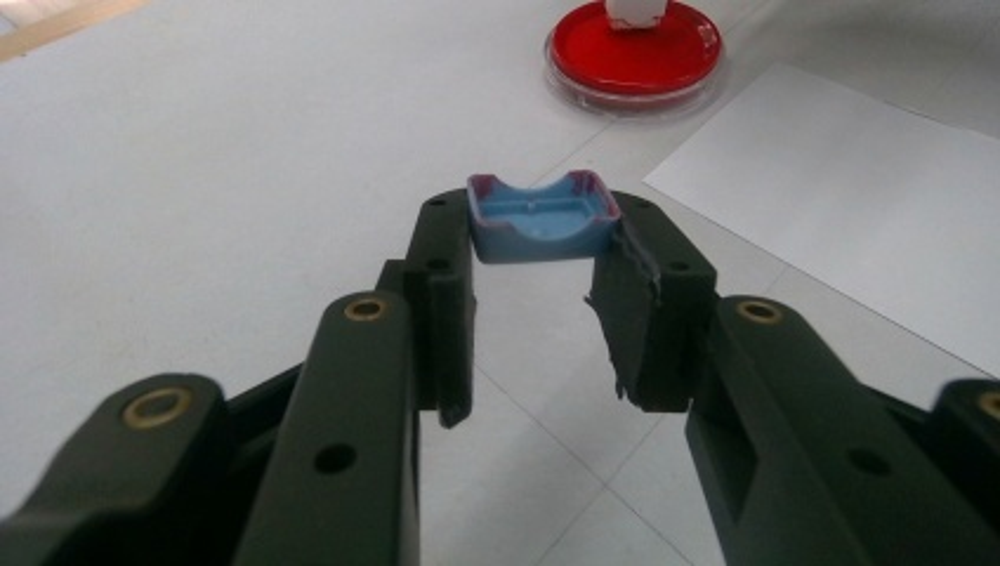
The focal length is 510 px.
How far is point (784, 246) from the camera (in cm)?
17.7
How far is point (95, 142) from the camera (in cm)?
24.0
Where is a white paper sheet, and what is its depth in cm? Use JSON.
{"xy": [854, 185], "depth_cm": 19.1}
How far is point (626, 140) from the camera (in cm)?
21.4
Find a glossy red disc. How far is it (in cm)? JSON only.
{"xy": [652, 62], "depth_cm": 22.4}
